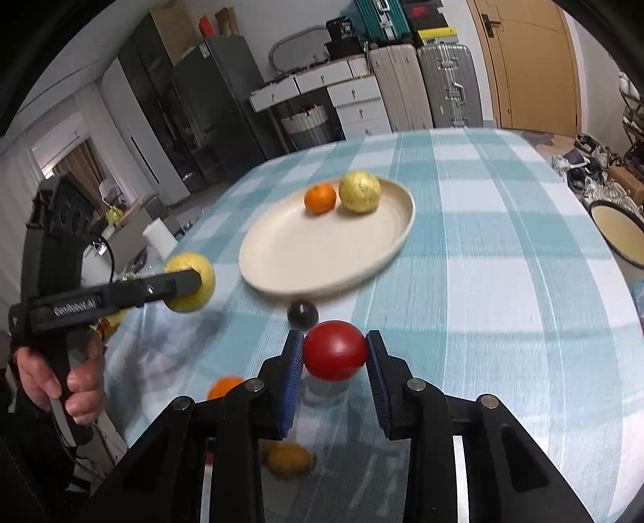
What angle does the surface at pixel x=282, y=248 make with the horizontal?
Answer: 2°
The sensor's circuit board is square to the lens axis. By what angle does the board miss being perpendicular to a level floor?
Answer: 39°
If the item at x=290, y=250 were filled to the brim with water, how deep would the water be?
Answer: 1 in
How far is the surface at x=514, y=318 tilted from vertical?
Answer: 90°
